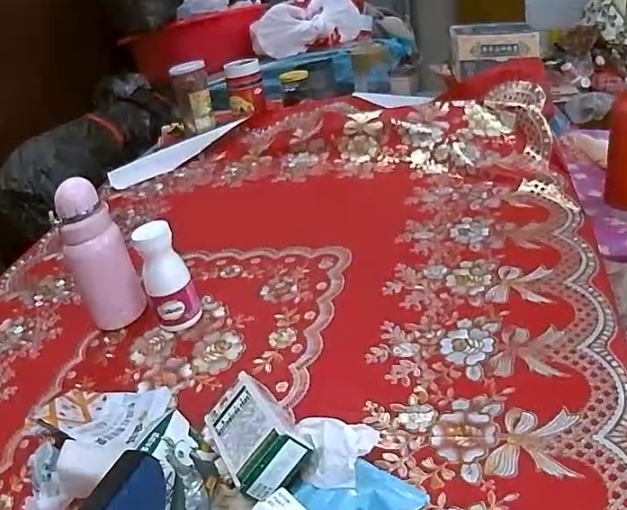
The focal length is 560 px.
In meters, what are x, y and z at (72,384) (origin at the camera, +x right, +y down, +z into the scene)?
(-0.246, 0.124, 0.512)

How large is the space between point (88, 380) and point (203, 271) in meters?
0.201

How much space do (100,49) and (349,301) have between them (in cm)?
142.4

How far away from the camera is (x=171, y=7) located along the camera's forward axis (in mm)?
1316

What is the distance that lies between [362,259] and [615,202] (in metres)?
0.927

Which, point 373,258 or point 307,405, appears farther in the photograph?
point 373,258

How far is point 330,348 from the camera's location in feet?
1.611

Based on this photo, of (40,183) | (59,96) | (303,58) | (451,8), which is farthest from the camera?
(451,8)

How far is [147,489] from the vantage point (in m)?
0.107

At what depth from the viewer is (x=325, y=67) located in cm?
113.8

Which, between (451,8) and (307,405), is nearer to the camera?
(307,405)

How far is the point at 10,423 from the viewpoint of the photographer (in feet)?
1.563

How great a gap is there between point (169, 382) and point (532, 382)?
0.318m

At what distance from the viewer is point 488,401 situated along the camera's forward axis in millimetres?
400

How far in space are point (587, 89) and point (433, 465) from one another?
2359 mm

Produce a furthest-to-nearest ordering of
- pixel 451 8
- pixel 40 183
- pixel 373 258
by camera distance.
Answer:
pixel 451 8 > pixel 40 183 > pixel 373 258

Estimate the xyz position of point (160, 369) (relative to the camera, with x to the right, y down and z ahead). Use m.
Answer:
(-0.148, 0.106, 0.510)

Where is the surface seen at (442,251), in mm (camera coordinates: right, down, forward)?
(142, -5, 603)

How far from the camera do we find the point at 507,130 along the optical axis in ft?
2.617

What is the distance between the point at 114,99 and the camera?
4.440 feet

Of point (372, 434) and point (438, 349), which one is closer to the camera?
point (372, 434)

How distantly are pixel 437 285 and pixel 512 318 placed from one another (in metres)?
0.091

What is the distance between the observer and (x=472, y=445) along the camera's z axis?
367 millimetres
